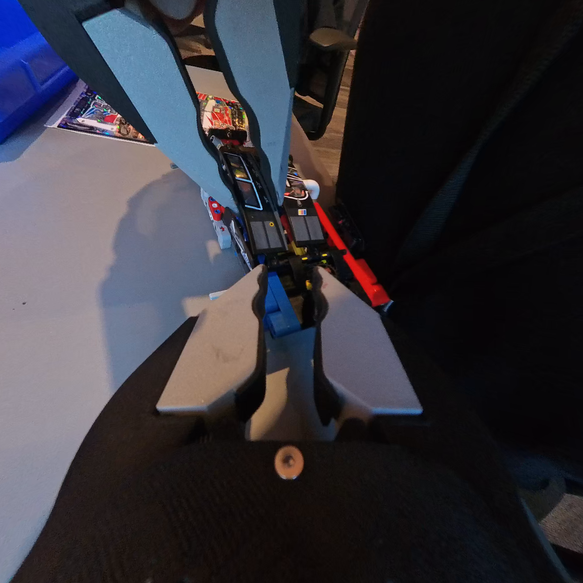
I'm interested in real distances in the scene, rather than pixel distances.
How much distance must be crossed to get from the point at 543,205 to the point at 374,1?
145mm

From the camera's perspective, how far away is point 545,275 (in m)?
0.099

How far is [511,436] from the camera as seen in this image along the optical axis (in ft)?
0.454

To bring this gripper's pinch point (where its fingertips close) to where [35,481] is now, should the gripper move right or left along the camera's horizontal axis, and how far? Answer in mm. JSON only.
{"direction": "left", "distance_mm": 121}

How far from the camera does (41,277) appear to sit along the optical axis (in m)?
0.166

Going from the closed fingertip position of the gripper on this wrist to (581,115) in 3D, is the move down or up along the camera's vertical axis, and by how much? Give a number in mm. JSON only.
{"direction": "up", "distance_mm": 40}

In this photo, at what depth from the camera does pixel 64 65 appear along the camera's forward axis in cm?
26.0

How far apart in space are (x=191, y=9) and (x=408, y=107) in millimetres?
111

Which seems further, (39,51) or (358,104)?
(39,51)

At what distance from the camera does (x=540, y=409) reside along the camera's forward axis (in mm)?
122

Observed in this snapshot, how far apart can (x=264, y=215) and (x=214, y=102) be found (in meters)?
0.320

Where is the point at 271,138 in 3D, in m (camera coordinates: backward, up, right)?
(-0.126, 0.079, -0.010)

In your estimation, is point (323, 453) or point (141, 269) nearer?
point (323, 453)

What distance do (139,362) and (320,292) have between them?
0.126 m

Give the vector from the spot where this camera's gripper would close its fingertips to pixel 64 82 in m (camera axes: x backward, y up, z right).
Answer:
(-0.118, 0.216, -0.251)

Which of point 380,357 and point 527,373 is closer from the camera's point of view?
point 380,357

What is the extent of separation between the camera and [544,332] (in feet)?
0.349

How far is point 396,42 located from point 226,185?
111 millimetres

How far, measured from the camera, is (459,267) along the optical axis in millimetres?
120

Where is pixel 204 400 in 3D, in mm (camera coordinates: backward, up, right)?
(-65, -29, -23)

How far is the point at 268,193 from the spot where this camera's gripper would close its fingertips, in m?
0.052

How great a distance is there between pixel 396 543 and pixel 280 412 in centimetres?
12.7

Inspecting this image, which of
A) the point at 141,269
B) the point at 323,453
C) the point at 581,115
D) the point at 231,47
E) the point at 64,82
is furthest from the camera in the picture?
the point at 64,82

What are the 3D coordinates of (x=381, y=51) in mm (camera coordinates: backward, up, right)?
(-133, 130, 49)

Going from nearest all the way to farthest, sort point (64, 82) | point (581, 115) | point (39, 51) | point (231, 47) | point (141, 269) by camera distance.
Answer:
point (581, 115), point (231, 47), point (141, 269), point (39, 51), point (64, 82)

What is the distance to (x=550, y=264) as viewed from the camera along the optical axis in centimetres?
9.7

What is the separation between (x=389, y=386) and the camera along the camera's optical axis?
0.069m
